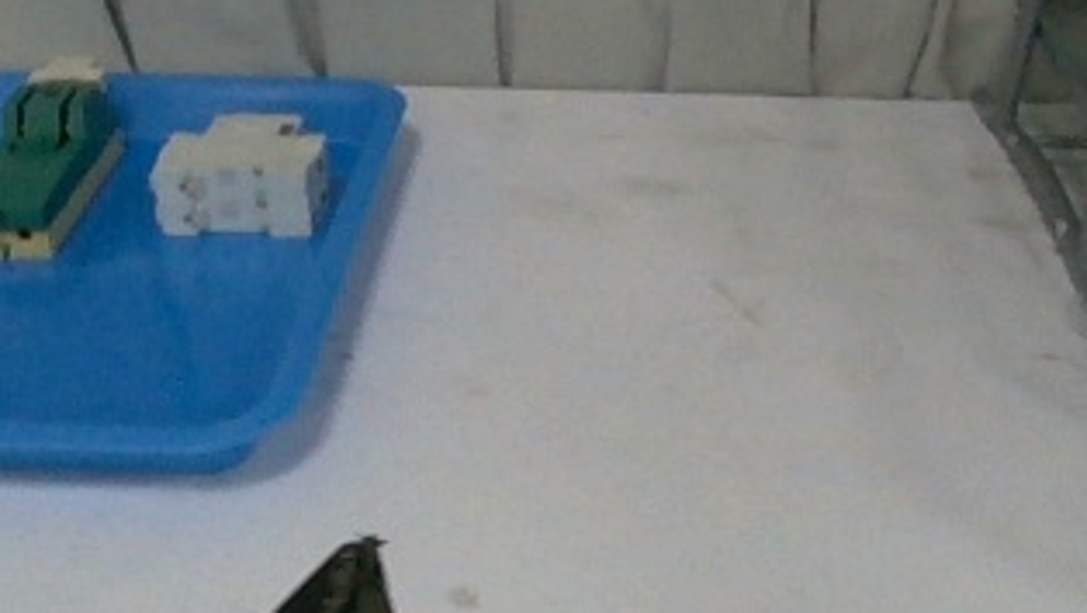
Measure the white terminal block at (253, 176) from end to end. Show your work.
True size ≈ 8.2 cm
Edges: (150, 176), (327, 176)
Size in the image = 327 − 150 = 177 px
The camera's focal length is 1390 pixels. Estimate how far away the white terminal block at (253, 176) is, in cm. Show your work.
Distance = focal length × true size / size in the image = 1390 × 8.2 / 177 = 64.4 cm
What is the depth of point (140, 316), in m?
0.60
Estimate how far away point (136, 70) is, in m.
0.78
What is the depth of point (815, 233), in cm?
67.5
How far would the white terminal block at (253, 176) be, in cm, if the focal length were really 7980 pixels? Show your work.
Distance = focal length × true size / size in the image = 7980 × 8.2 / 177 = 369.7 cm
